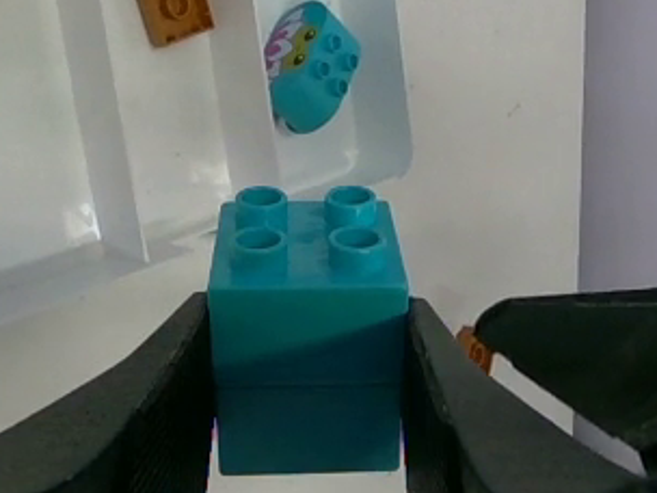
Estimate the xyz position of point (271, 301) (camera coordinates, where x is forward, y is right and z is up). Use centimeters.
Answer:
(13.1, -0.9, -0.8)

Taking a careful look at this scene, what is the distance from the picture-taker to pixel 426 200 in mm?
568

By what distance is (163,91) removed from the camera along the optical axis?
39.6 centimetres

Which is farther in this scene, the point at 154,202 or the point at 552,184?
the point at 552,184

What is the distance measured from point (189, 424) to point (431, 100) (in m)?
0.474

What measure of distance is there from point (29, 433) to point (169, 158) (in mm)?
324

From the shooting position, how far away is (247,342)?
0.134 meters

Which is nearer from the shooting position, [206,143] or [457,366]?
[457,366]

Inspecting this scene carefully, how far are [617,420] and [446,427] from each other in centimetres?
16.2

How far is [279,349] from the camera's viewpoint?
13.5 cm

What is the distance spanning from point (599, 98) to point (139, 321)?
0.519 m

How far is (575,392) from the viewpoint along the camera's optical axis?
0.226 meters

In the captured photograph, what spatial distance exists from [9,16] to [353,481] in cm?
34.3

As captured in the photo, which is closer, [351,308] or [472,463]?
[472,463]

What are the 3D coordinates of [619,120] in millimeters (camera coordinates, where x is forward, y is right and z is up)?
(750, 262, 114)

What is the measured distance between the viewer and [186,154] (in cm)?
41.1

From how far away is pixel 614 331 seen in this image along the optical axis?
0.212 m

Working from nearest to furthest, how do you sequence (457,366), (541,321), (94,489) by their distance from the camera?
(94,489) < (457,366) < (541,321)

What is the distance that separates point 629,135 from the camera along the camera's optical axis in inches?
29.36

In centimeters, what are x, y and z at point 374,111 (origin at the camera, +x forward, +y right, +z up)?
(49.1, 2.7, 7.9)

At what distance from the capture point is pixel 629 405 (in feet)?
0.754

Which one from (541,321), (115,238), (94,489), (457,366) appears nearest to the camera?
(94,489)

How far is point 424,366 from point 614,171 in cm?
69.8
